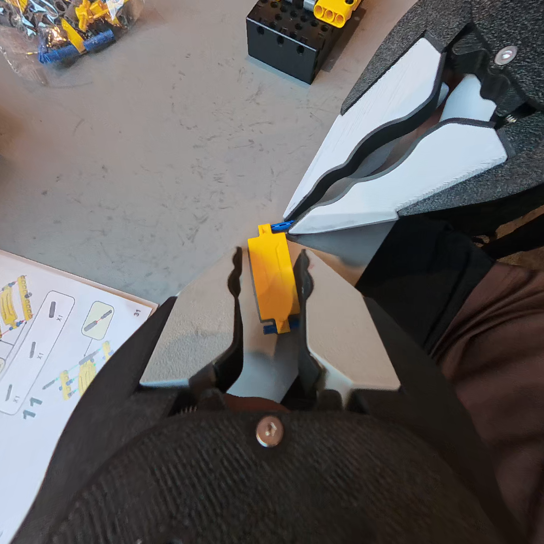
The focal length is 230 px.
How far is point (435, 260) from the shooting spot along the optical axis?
9.71 inches

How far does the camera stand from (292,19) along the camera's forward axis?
160 mm

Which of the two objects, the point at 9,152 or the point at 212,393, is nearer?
the point at 212,393

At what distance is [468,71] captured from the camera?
0.324ft

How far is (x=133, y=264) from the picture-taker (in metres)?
0.15

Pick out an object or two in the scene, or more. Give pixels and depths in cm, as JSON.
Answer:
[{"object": "yellow curved panel", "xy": [272, 282], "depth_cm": 13.9}, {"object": "grey scuffed tabletop", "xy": [123, 153], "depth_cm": 16.6}]

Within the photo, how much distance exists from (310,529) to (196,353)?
4.8cm

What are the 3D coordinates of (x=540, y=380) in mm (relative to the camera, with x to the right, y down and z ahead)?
(176, 71, 149)

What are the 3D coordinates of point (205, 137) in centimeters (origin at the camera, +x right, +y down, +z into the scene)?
(-4.9, -10.0, 17.0)

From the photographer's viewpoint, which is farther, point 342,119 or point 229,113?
point 229,113

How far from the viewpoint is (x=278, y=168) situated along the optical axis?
0.17 m

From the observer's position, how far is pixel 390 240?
0.25 meters

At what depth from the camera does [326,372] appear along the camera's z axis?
67mm

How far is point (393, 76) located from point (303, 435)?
0.14 m

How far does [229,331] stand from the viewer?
0.08m

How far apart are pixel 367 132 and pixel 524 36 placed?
0.05 m

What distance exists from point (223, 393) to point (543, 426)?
0.20m
